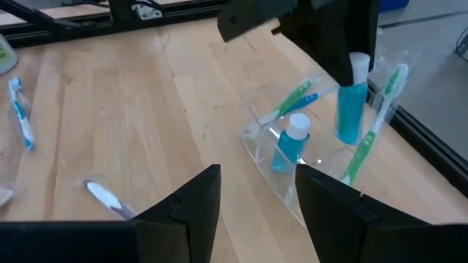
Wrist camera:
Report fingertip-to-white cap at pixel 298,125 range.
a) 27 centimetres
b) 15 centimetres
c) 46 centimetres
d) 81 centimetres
b
